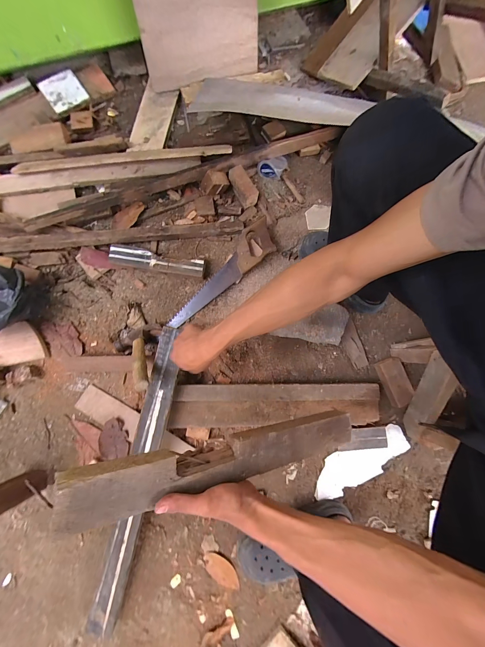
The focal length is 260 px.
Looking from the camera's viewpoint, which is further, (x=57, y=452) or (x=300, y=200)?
(x=300, y=200)

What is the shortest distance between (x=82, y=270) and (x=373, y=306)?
78.7 cm

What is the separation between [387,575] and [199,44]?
3.571 feet

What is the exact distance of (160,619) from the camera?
59.4 centimetres

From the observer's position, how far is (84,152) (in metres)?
0.693

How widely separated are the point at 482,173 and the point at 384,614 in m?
0.395

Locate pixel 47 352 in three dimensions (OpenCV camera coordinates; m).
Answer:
(-0.481, 0.071, 0.651)

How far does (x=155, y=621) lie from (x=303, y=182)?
117.6 cm

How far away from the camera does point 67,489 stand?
279 millimetres

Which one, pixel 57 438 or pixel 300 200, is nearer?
pixel 57 438

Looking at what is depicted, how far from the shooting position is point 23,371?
626 mm

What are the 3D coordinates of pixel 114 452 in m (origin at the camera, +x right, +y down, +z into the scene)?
(-0.305, 0.308, 0.632)

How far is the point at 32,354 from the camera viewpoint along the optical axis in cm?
64.2

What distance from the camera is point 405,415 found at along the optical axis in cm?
69.9

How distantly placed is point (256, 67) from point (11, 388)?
1157 millimetres

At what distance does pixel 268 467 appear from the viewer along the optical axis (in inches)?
16.45

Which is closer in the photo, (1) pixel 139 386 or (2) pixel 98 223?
(1) pixel 139 386

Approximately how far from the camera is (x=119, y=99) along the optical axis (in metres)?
0.753

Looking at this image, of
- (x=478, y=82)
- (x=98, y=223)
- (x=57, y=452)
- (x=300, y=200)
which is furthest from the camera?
(x=478, y=82)

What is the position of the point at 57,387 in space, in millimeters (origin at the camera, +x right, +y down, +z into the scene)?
(-460, 160, 658)

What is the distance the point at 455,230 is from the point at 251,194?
1.863 ft

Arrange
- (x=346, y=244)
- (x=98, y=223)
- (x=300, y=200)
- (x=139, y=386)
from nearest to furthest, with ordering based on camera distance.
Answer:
1. (x=346, y=244)
2. (x=139, y=386)
3. (x=98, y=223)
4. (x=300, y=200)

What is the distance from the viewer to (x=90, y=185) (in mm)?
707
